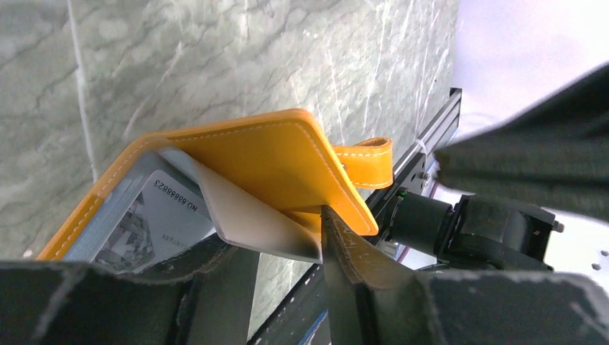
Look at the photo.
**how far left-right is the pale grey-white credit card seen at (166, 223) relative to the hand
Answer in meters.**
left by 0.045 meters

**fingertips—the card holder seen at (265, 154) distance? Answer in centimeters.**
roughly 5.1 centimeters

